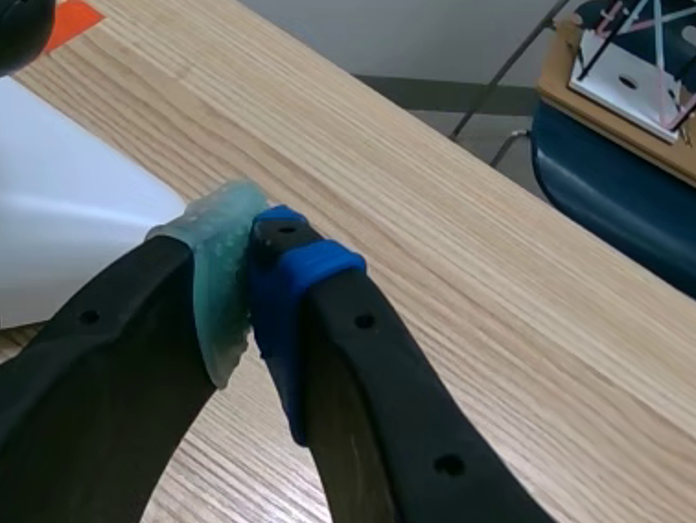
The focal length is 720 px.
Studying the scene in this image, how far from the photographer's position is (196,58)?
352 mm

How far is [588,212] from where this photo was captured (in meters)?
0.939

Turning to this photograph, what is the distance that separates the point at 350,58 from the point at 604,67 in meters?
0.489

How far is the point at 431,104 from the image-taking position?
1.510 meters

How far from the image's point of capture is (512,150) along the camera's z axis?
132.1 centimetres

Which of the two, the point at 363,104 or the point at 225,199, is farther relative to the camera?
the point at 363,104

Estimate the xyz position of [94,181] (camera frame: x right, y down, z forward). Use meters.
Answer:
(-0.083, -0.026, 0.231)

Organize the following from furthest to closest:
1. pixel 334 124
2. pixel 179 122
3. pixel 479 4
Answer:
pixel 479 4
pixel 334 124
pixel 179 122

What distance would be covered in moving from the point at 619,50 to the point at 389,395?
1153 millimetres

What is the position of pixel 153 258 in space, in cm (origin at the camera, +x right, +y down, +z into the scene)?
(-2.8, 0.0, 10.3)

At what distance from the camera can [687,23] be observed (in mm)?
1040

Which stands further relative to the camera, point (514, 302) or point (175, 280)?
point (514, 302)

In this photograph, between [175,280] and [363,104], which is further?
[363,104]

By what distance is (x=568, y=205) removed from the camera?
94.5 centimetres

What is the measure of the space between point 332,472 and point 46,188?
0.537 feet

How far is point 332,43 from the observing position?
1.316 m

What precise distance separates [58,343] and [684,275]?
974 mm

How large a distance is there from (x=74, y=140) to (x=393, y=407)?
0.634 ft

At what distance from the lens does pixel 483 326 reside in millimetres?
318

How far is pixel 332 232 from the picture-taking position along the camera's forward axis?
1.043 ft

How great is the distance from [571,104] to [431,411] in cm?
99.3

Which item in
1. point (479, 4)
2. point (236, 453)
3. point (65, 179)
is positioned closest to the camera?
point (65, 179)

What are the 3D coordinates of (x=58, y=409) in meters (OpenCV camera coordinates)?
(-0.030, 0.016, 0.075)
